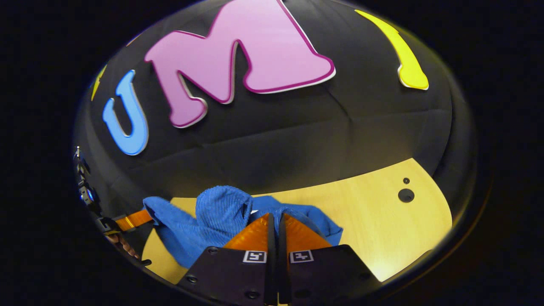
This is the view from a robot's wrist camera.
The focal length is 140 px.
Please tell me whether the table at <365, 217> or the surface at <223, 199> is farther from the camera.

Probably the table at <365, 217>.

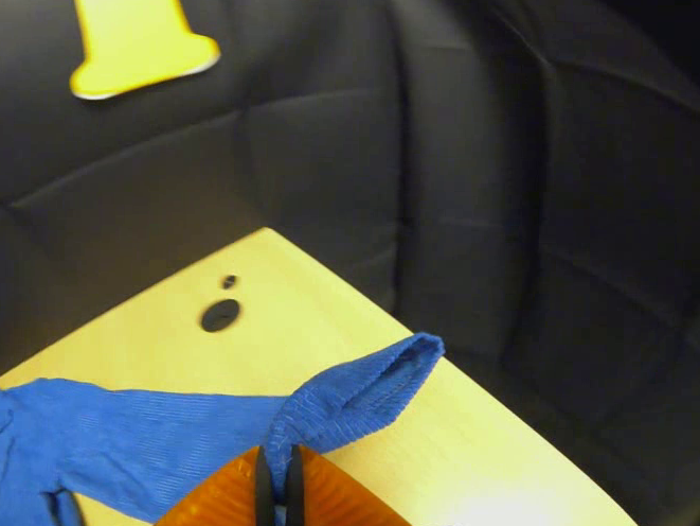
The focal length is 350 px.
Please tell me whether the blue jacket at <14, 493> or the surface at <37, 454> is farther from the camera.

Probably the surface at <37, 454>.

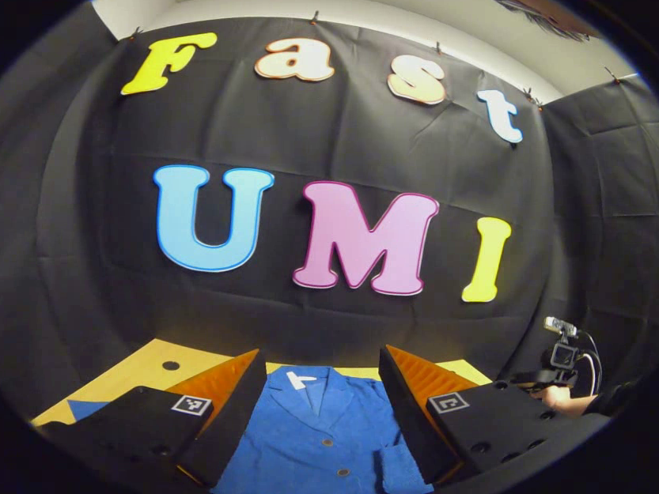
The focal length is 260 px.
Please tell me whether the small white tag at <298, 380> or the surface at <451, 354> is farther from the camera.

Probably the surface at <451, 354>.

